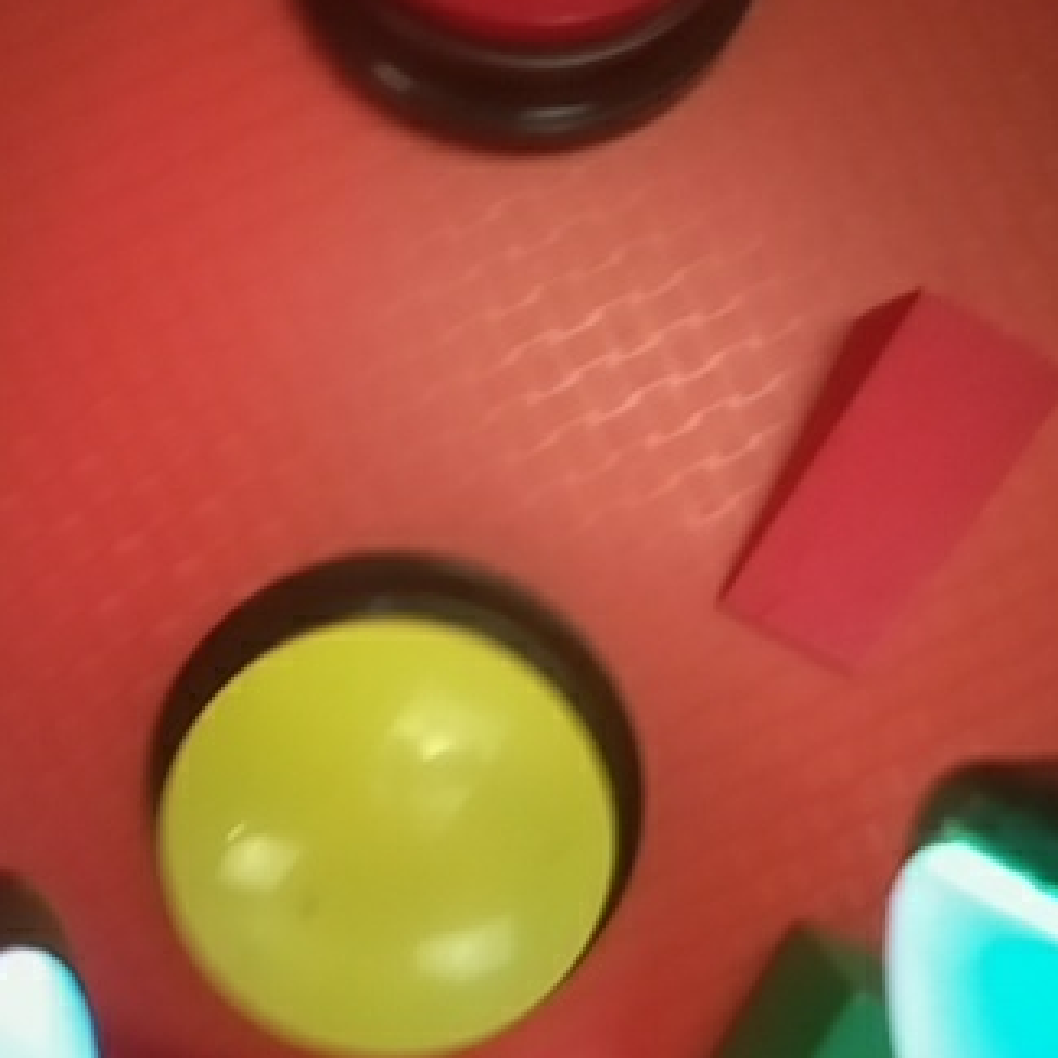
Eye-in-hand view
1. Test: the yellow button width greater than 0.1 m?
no
